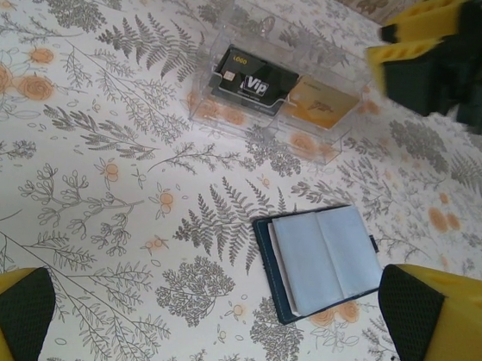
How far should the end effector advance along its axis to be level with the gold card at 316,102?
32.5 centimeters or so.
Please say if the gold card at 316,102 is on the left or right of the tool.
Right for the gold card at 316,102.
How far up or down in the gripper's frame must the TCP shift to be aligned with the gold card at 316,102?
It's 4.4 centimeters down in the gripper's frame.
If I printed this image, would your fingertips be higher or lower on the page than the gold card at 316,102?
The fingertips are lower in the image.
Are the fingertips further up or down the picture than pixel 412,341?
The fingertips are further up in the picture.
